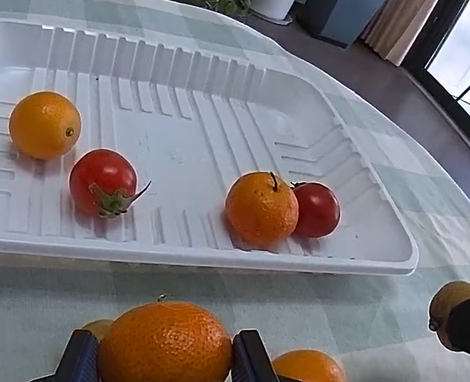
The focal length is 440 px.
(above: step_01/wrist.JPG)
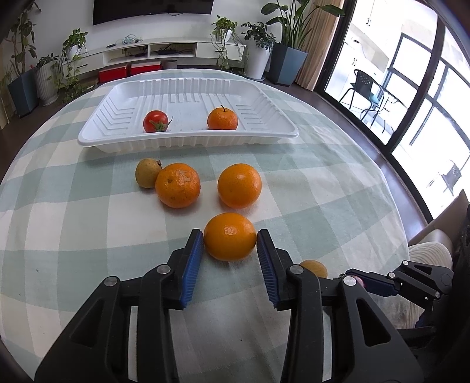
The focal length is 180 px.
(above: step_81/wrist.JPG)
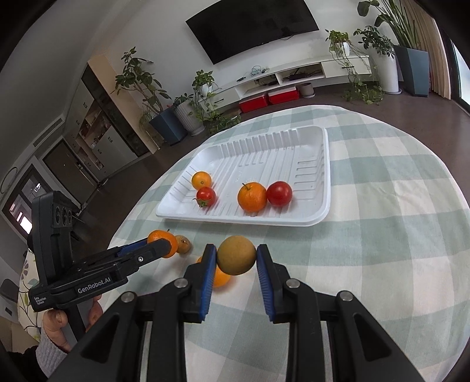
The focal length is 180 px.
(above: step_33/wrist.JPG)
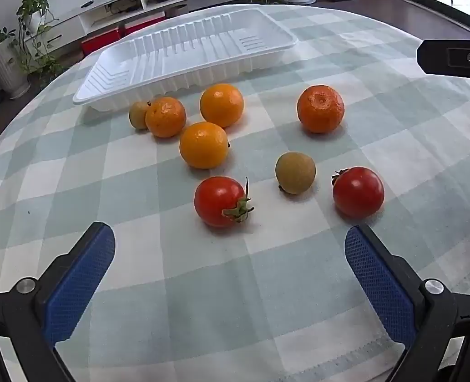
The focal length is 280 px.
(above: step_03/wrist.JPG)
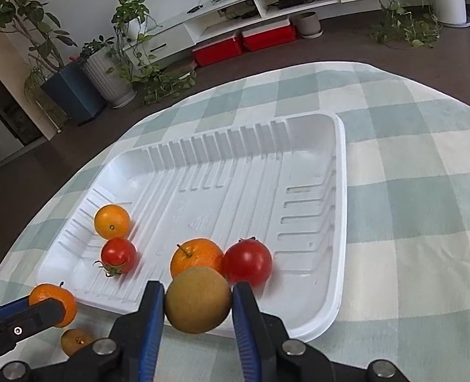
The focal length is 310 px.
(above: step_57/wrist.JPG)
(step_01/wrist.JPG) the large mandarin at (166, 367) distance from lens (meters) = 0.104
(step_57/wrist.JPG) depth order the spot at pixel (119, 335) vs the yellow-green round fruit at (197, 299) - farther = yellow-green round fruit at (197, 299)
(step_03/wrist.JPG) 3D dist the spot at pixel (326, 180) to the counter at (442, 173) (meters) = 0.097
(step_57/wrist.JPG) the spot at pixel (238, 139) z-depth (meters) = 0.285
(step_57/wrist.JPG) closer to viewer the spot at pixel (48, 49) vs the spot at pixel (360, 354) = spot at pixel (360, 354)
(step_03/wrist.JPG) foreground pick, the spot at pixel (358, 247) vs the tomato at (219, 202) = spot at pixel (358, 247)
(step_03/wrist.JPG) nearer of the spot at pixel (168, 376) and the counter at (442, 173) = spot at pixel (168, 376)
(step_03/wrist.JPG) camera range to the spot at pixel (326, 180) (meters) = 0.205
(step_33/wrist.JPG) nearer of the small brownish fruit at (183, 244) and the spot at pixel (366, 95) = small brownish fruit at (183, 244)
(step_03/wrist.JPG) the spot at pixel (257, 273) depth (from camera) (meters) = 0.168
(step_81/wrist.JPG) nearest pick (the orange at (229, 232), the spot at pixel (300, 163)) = orange at (229, 232)
